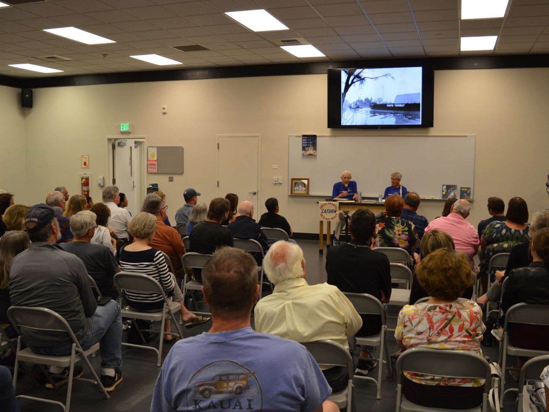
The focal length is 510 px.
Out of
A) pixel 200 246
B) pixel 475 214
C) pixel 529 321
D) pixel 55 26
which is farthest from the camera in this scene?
pixel 475 214

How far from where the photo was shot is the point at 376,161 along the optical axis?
1047cm

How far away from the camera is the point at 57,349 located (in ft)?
10.9

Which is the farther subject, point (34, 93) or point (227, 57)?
point (34, 93)

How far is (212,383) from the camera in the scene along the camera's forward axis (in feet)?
5.36

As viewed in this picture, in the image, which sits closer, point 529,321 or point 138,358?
point 529,321

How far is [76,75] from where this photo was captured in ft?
42.1

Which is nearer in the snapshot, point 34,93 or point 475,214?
point 475,214

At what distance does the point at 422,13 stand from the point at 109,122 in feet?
27.4

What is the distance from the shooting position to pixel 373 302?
345 centimetres

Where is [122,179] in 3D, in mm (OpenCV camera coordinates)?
(-3834, -672, 12821)

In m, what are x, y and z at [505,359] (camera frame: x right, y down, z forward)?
(1.61, 1.07, 3.52)

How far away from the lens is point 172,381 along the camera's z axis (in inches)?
67.0

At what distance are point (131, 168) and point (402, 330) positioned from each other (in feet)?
35.9

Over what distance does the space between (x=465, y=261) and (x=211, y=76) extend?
969cm

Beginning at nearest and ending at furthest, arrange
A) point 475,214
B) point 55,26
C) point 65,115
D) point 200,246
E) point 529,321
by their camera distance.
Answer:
point 529,321, point 200,246, point 55,26, point 475,214, point 65,115

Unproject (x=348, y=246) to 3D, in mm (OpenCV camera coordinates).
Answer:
(560, 302, 3821)

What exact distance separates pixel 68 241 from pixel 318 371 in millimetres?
4109

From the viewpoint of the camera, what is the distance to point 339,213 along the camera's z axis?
8893 millimetres

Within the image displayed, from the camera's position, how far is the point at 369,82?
10.2 m

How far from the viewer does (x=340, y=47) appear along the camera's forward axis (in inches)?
364

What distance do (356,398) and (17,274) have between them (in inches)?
96.7

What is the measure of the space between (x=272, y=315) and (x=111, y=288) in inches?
87.9
